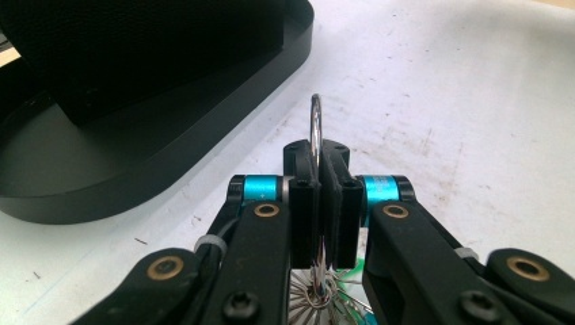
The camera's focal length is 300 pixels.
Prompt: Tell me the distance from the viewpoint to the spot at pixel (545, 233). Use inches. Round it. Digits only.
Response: 7

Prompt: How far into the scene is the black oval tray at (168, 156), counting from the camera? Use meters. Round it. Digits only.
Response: 0.17

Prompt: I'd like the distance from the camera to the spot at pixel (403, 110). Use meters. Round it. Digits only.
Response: 0.23

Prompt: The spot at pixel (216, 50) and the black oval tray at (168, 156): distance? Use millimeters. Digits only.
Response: 117

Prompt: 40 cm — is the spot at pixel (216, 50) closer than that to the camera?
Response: yes

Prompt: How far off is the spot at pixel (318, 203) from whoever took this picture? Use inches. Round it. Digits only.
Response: 3

